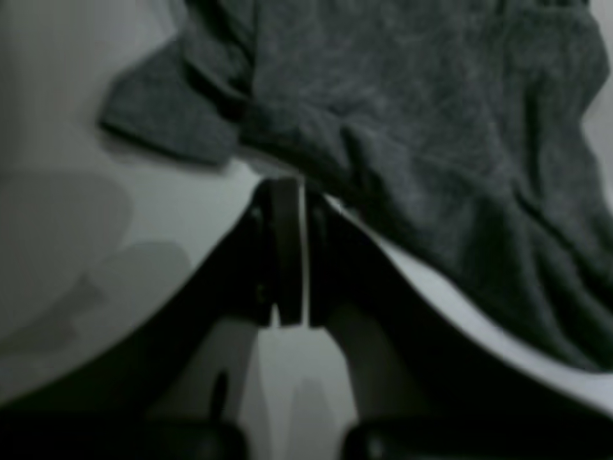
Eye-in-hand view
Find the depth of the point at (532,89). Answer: 18.8 cm.
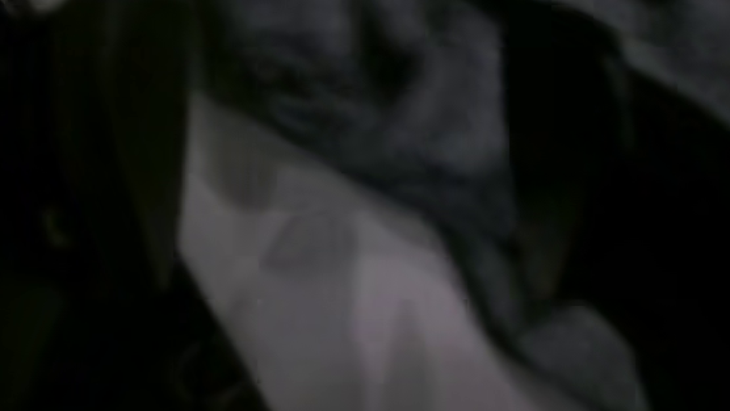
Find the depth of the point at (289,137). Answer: 15.9 cm.
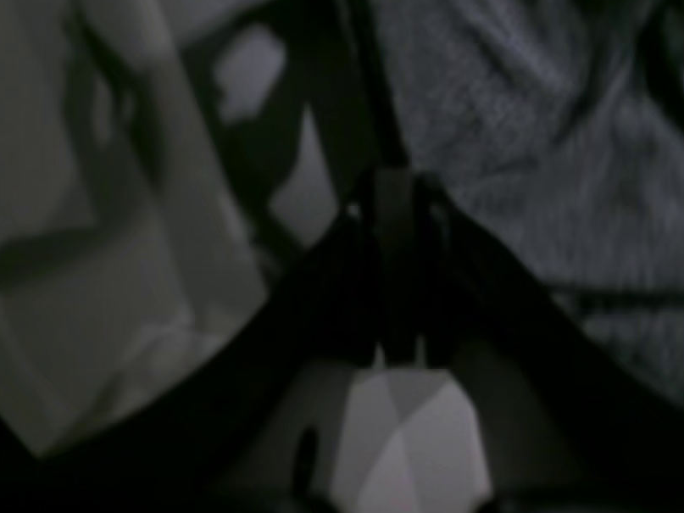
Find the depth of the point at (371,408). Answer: 17.0 cm.
